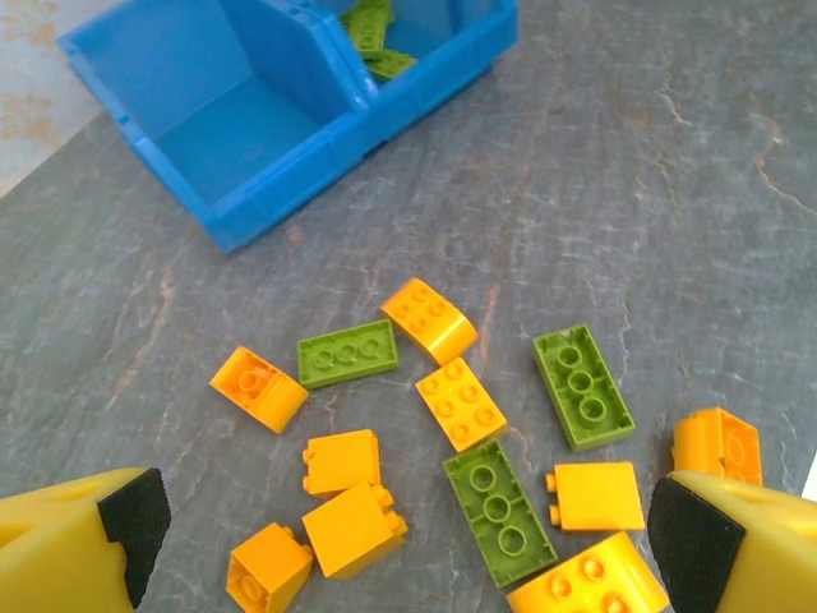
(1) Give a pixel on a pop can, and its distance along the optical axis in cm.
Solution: I don't see any pop can in this image.
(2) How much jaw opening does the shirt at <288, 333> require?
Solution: No shirt in view, so I can't say.
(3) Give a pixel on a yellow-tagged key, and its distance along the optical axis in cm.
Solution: There isn't a yellow-tagged key in this view.
